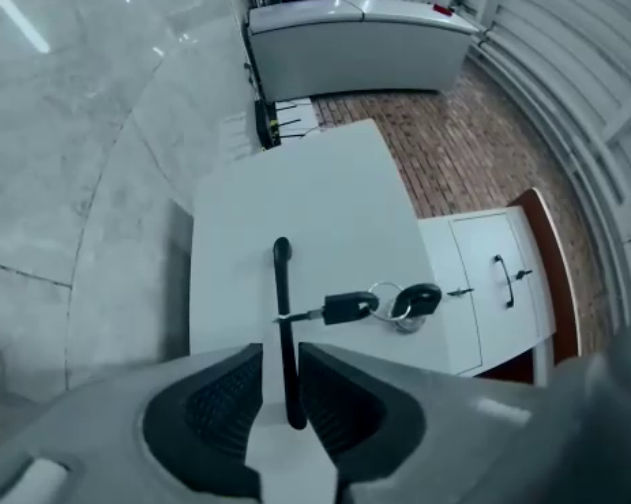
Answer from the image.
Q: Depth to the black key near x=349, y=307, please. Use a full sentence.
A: Along the camera's viewing axis, the black key near x=349, y=307 is 10.5 centimetres out.
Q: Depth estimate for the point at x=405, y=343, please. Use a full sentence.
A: The depth of the point at x=405, y=343 is 12.4 centimetres.
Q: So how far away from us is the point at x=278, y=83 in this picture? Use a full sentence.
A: The point at x=278, y=83 lies at roughly 111.7 centimetres from the camera.
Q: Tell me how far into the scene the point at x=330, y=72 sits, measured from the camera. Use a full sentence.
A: The point at x=330, y=72 has a depth from the camera of 110.7 centimetres.
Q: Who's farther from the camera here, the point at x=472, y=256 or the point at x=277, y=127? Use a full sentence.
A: Measured from the camera, the farther of the point at x=472, y=256 and the point at x=277, y=127 is the point at x=277, y=127.
